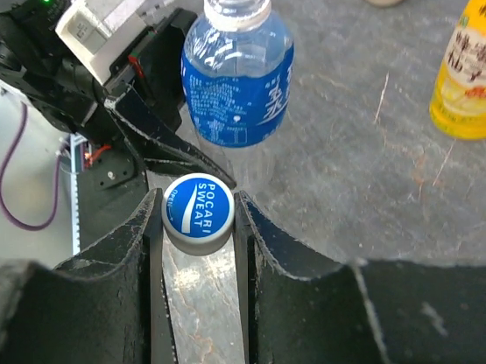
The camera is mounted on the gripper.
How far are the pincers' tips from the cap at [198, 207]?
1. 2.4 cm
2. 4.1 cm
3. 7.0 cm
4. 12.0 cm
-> 1. 2.4 cm
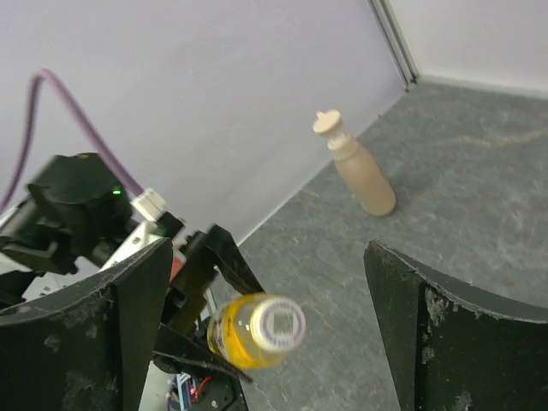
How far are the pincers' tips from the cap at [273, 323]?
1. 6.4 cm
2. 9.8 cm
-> 1. 6.4 cm
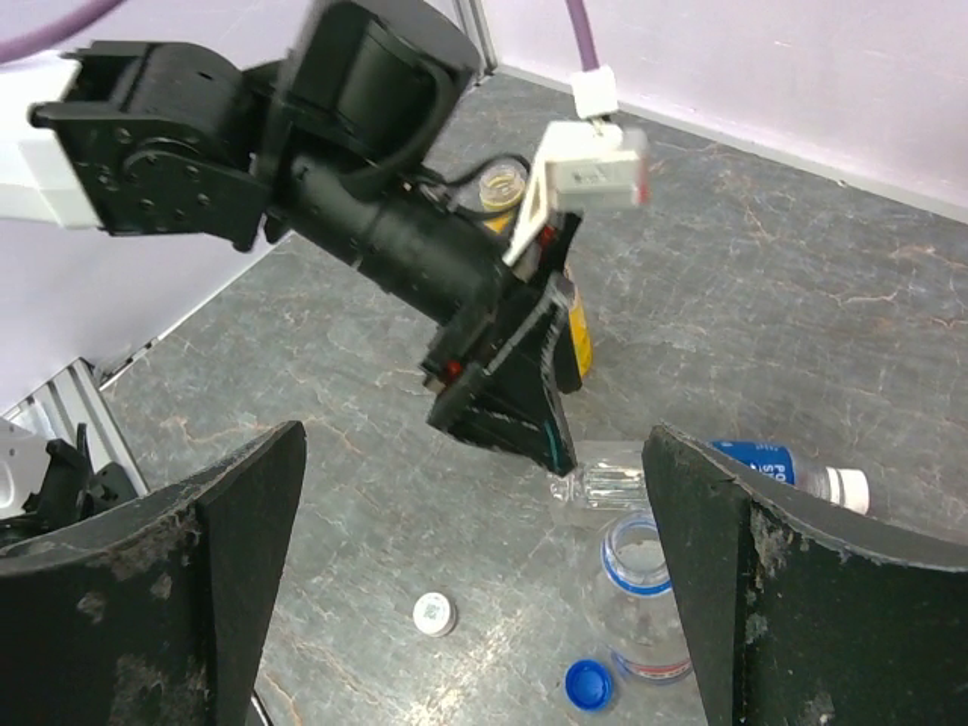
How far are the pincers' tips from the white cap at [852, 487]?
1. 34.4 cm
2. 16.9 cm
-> 1. 34.4 cm
